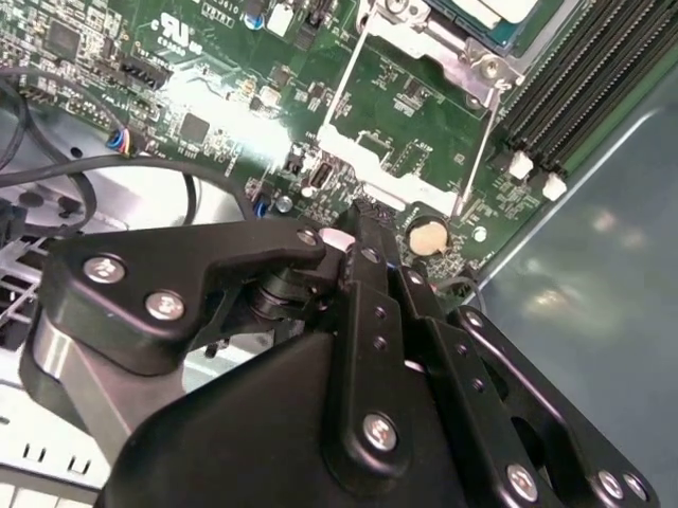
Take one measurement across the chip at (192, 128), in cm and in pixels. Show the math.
True span ≈ 1.1 cm
Edges: (182, 123), (206, 135)
Span in pixels = sqrt((206 - 182)^2 + (135 - 123)^2) = 27 px
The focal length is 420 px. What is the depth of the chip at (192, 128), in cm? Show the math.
Depth = focal length * true span / span in pixels = 420 * 1.1 / 27 = 17.1 cm
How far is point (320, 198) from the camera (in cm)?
20.7
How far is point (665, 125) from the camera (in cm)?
16.8
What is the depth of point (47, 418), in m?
0.170
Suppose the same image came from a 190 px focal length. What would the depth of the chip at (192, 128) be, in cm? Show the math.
Depth = focal length * true span / span in pixels = 190 * 1.1 / 27 = 7.7 cm
